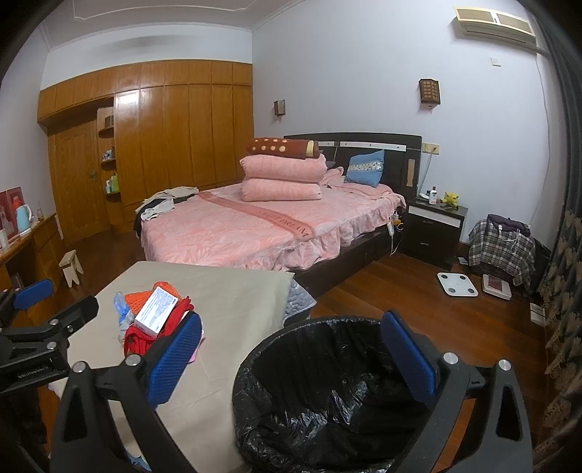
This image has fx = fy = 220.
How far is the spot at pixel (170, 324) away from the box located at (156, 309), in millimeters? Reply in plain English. The spot at pixel (170, 324) and the box located at (156, 309) sit about 41 mm from each other.
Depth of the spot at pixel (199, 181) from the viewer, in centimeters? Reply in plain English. The z-distance from the camera to the spot at pixel (199, 181) is 318.6 cm.
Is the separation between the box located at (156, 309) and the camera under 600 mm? Yes
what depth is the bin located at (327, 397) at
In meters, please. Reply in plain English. The estimated depth of the bin located at (327, 397) from the camera is 0.389 m.
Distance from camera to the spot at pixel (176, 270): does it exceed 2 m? No
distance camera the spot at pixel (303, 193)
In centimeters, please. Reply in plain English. Seen from the camera, the spot at pixel (303, 193) lies at a depth of 154.4 cm.
